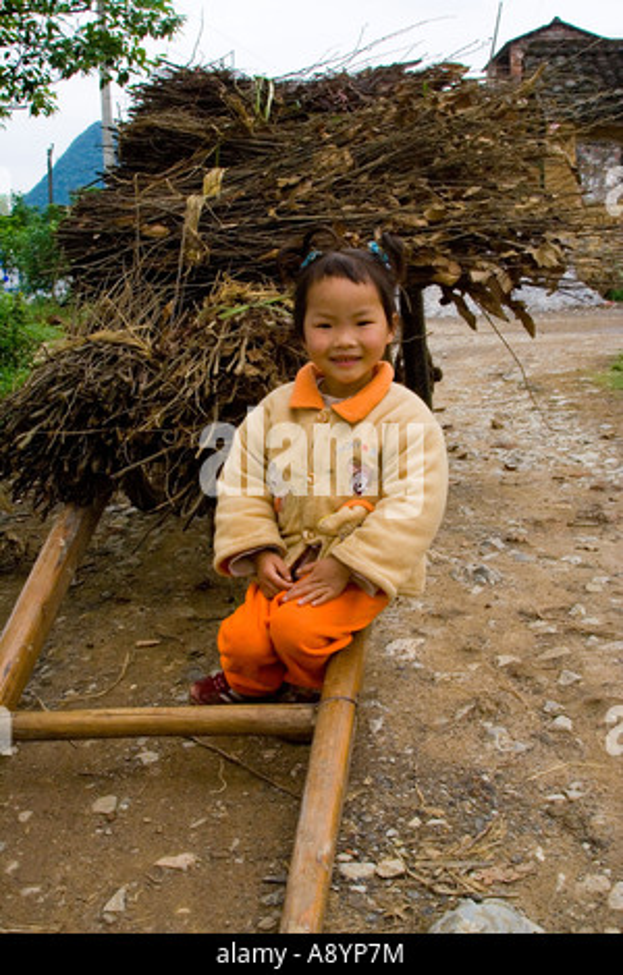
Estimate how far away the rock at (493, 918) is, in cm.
160.6
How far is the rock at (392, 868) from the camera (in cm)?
184.3
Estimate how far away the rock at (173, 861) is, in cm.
188.2
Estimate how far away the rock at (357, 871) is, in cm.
184.5
